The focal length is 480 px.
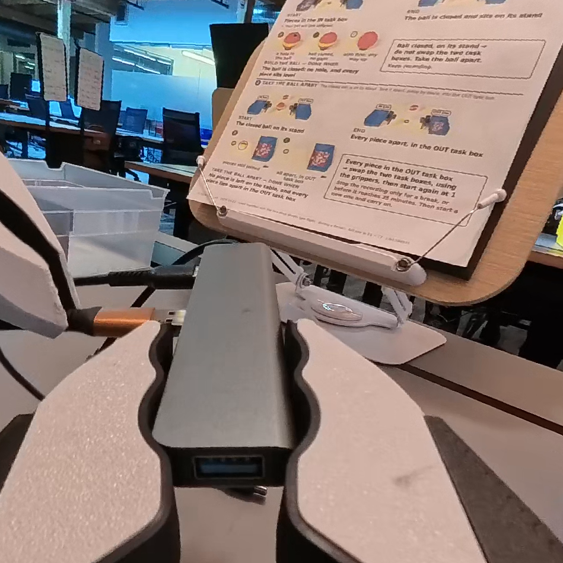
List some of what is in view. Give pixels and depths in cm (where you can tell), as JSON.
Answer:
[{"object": "copper plug", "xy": [128, 320]}, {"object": "hub", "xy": [223, 378], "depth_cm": 10.4}]

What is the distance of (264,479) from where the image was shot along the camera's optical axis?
3.42 inches

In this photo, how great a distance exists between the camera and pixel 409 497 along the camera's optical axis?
0.074 meters

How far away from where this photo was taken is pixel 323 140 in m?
0.492

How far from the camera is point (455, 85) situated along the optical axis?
464 mm

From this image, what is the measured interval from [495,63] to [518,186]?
0.115 meters

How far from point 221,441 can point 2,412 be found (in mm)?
247

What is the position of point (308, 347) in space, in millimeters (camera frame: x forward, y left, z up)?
(114, -6, -17)

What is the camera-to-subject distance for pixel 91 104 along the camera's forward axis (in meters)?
3.166

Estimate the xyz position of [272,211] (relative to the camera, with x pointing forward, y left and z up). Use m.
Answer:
(0.475, 0.013, 0.061)

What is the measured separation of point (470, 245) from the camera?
15.80 inches

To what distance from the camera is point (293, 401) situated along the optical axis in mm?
102

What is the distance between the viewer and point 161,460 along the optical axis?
77 mm
